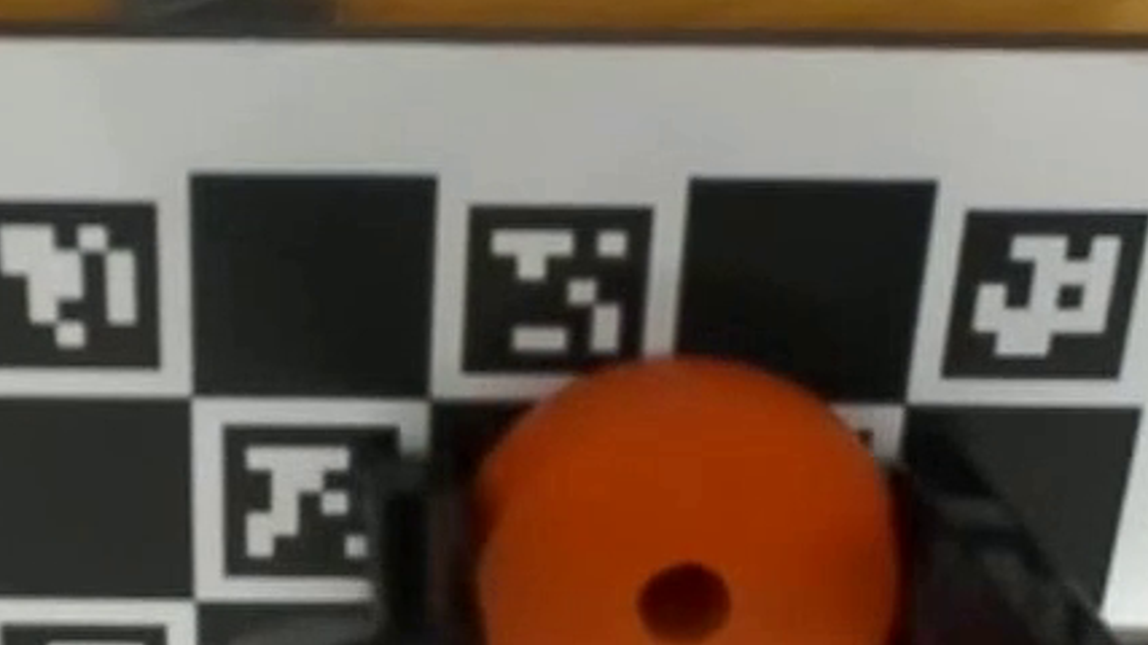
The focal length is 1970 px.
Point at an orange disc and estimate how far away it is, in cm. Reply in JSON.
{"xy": [692, 538], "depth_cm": 15.3}
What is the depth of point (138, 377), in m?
0.17
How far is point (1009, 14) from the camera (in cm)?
17.3
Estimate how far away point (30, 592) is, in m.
0.17
